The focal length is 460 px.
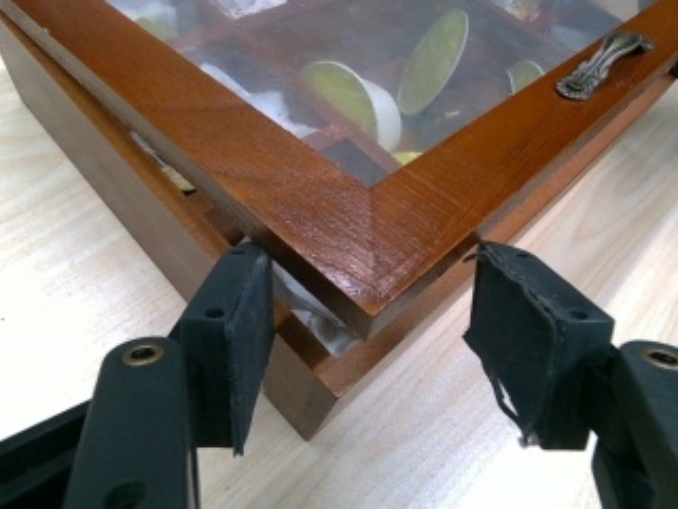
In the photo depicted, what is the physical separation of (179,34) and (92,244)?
87 millimetres

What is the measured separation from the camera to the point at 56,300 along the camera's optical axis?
15.7 cm

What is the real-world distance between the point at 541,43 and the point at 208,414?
0.222 meters

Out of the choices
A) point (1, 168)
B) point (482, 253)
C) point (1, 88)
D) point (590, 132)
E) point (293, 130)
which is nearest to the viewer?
point (482, 253)

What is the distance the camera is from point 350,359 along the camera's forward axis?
0.368 ft

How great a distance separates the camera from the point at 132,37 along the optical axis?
131 mm

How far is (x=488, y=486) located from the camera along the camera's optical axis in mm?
150

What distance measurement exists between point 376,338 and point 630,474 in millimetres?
62

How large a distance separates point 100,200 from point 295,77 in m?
0.091

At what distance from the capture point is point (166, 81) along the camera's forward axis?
116 mm

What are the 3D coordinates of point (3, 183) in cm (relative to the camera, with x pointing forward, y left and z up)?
(17.8, 13.1, 2.8)

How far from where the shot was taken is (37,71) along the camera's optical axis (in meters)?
0.157

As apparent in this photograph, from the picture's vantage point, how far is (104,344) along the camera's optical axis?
15.2 centimetres

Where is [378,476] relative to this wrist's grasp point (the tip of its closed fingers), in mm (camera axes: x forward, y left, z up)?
(32, -3, -63)

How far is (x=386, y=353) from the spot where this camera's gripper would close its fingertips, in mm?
18

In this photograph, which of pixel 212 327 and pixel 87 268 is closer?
pixel 212 327

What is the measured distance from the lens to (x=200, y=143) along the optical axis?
99 millimetres

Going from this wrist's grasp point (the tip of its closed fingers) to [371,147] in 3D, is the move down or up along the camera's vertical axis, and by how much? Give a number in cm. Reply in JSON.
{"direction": "up", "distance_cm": 4.4}

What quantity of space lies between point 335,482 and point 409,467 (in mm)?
25

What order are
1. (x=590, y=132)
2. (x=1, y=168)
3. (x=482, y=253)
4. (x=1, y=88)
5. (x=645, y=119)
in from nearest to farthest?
(x=482, y=253) → (x=590, y=132) → (x=1, y=168) → (x=1, y=88) → (x=645, y=119)

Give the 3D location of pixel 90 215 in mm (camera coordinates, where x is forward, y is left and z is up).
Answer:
(178, 97, 15)

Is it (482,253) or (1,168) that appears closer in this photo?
(482,253)

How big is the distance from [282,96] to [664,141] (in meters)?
0.253

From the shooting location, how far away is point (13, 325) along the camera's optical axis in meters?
0.150

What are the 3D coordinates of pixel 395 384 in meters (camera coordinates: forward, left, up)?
(0.164, -0.020, -0.046)

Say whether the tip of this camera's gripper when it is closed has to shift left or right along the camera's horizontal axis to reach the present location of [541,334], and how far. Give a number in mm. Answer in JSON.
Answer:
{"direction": "right", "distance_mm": 24}

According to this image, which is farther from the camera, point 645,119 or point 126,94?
point 645,119
